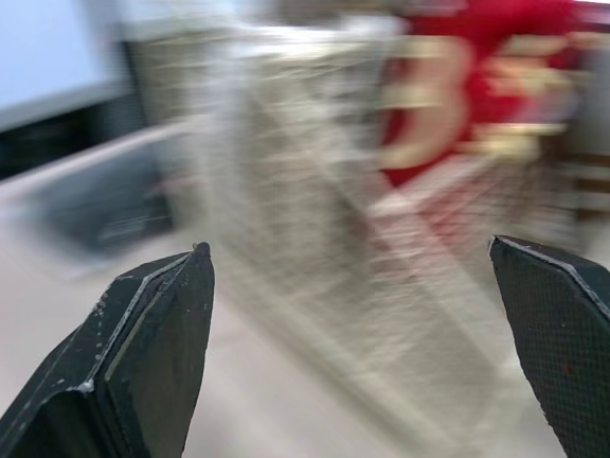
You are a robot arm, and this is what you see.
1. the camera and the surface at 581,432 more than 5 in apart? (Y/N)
N
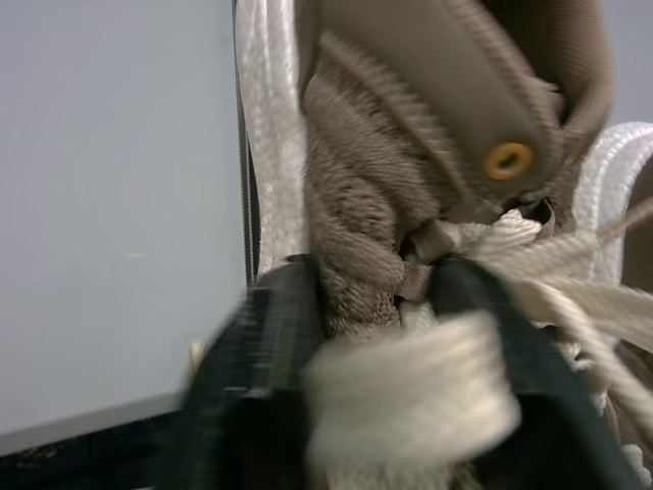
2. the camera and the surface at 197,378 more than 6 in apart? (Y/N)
N
